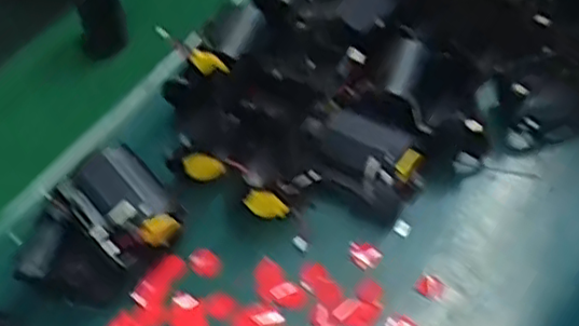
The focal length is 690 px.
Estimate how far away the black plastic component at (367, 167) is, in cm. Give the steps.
Edge pixels: (320, 131), (415, 192)
True size ≈ 7.6 cm
Size in pixels = √((415 - 320)² + (192 - 131)²) = 113 px
Depth = focal length × true size / size in pixels = 690 × 7.6 / 113 = 46.4 cm
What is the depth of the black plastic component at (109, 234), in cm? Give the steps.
Edge pixels: (17, 278), (143, 160)
True size ≈ 10.5 cm
Size in pixels = √((143 - 17)² + (278 - 160)²) = 173 px
Depth = focal length × true size / size in pixels = 690 × 10.5 / 173 = 41.9 cm
